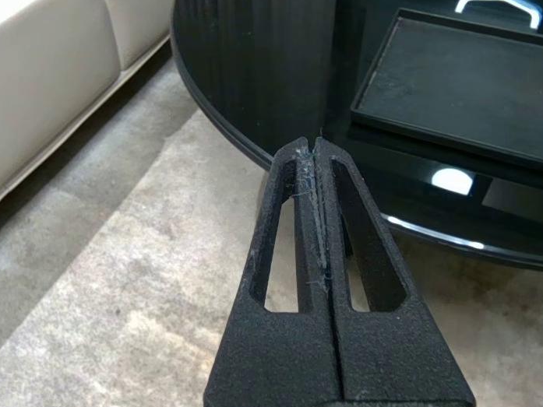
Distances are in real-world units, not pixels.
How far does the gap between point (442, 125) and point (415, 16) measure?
231mm

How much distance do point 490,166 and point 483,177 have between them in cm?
2.2

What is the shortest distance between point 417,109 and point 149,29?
2.741 feet

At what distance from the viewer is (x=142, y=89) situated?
132.3 cm

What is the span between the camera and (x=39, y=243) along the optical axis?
3.299 ft

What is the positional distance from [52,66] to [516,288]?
950 mm

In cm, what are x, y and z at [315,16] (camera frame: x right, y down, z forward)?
(6.4, -26.8, 72.2)

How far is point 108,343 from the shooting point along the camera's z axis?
2.818 ft

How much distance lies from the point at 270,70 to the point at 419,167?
232 mm

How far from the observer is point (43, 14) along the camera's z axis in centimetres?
86.9

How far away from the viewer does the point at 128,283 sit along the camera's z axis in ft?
3.078

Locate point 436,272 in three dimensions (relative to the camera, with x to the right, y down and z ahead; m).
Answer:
(0.309, 0.131, 0.953)

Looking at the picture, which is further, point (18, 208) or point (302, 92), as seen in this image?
point (18, 208)

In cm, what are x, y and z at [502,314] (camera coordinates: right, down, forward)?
(40.4, 19.6, 89.3)

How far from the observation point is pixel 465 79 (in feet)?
2.006

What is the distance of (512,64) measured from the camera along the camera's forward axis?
0.632 metres

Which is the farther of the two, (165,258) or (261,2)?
(165,258)

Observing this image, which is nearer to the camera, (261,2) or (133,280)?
(261,2)

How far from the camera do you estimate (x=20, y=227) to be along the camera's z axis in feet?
3.393

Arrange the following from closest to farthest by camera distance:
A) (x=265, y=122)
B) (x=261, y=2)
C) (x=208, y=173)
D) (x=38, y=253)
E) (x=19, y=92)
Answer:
(x=265, y=122), (x=261, y=2), (x=19, y=92), (x=38, y=253), (x=208, y=173)

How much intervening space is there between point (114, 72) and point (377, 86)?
2.436 ft

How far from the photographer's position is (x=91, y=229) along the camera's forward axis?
1031 millimetres

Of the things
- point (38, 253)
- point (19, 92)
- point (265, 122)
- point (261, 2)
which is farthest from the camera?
point (38, 253)
